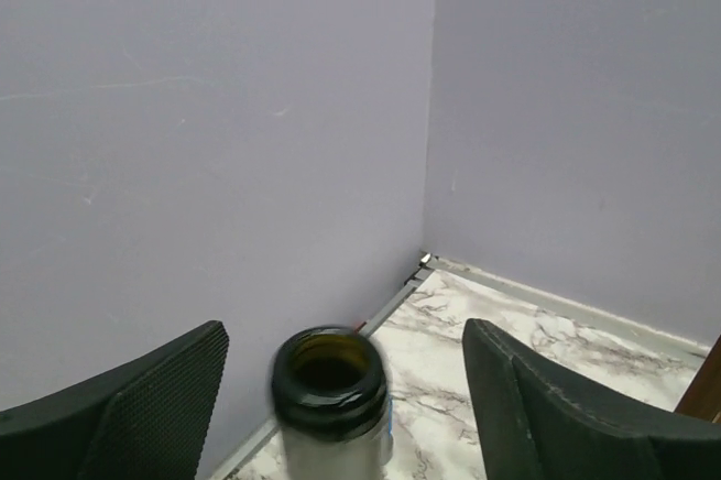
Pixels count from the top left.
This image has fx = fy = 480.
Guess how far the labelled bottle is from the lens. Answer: 10.6 cm
